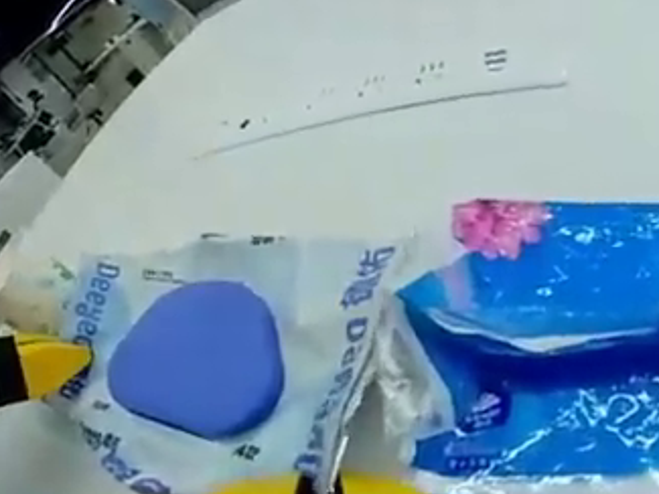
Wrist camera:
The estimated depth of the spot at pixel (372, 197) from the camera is 21 cm.
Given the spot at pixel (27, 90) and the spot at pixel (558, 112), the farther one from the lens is the spot at pixel (27, 90).
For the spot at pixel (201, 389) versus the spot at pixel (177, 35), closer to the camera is the spot at pixel (201, 389).
